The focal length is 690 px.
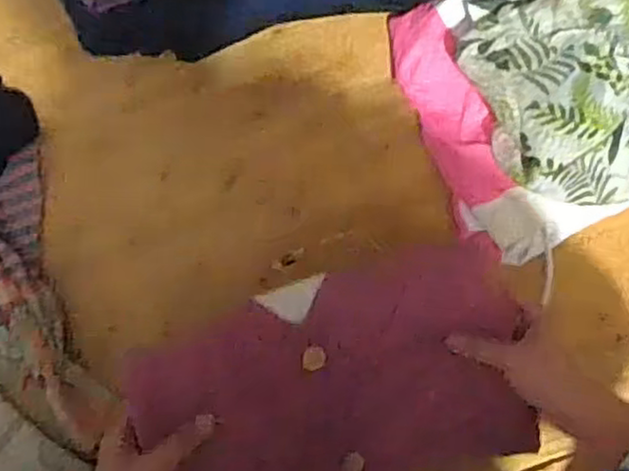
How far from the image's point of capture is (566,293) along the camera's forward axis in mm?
696

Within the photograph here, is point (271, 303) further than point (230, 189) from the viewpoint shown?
No

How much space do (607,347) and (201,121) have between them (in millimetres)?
495

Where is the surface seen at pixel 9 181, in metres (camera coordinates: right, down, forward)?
(-0.314, -0.056, 0.758)

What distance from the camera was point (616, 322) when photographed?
2.252 feet

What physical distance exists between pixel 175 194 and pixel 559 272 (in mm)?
416

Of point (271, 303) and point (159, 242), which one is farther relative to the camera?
point (159, 242)

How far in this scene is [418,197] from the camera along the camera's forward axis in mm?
723

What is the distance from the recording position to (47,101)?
78.2 cm

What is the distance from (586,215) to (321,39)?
1.117 ft

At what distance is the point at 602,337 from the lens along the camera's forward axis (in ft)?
2.256

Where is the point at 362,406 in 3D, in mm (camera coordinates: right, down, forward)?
(41, 144, 576)

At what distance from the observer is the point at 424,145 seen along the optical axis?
0.725 meters

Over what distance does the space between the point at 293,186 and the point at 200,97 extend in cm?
14.1

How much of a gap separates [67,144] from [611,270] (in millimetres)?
590

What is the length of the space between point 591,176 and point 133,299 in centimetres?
47.6

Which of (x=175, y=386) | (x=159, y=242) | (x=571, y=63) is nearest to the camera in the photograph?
(x=175, y=386)

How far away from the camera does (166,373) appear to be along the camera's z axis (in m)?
0.589

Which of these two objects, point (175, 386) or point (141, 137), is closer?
point (175, 386)

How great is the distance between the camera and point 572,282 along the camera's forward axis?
0.696 metres

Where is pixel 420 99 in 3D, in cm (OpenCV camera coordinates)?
(11.2, -14.4, 71.7)

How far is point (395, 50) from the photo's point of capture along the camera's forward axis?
2.415 feet

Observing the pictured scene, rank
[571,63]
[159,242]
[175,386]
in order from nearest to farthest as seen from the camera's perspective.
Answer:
[175,386] < [571,63] < [159,242]
